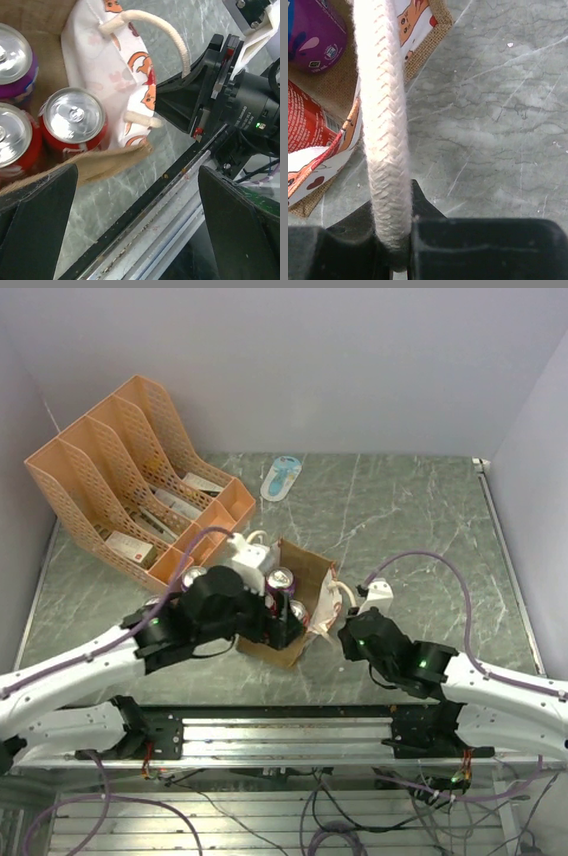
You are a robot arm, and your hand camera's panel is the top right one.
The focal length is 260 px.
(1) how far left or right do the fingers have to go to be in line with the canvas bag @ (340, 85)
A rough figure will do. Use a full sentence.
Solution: With respect to the gripper tips, the lateral displacement of the canvas bag @ (340, 85) is 6 centimetres left.
